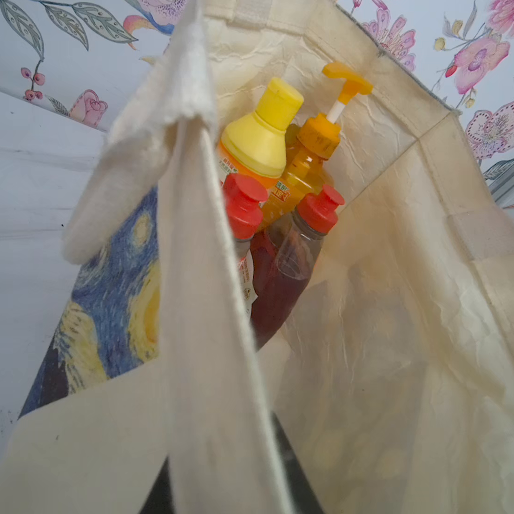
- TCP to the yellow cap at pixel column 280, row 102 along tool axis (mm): 165
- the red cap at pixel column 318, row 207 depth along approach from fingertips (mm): 147
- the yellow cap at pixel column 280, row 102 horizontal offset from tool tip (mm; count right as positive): 33
